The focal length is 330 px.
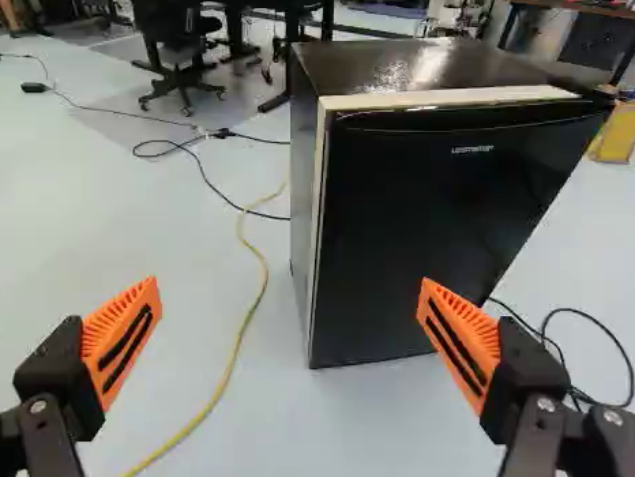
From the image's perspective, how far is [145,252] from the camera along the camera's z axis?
129.1 cm

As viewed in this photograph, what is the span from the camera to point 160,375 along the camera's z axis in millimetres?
959

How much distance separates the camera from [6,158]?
1724mm

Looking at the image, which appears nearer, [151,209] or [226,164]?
[151,209]

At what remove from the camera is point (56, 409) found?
0.099 m

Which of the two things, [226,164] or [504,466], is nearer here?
[504,466]

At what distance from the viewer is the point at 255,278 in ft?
4.041

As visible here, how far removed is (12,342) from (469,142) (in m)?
1.400

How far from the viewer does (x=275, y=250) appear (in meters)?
1.343

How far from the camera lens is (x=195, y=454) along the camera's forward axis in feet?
2.727

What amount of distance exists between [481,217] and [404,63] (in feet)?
1.113

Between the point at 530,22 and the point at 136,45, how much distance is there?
406.5 centimetres

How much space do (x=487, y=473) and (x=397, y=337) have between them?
1.204 feet

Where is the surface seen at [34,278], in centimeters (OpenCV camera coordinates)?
(-108.6, 15.7, 116.4)

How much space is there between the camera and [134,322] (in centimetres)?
14.5

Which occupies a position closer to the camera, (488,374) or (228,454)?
(488,374)

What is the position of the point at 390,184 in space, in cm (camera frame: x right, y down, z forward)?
(12.2, -9.1, 55.3)

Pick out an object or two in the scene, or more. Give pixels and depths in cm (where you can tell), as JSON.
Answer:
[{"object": "small black box-shaped fridge", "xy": [440, 225], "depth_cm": 64.9}, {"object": "looped black cord", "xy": [593, 361]}, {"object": "thin yellow cable", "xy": [228, 371]}]
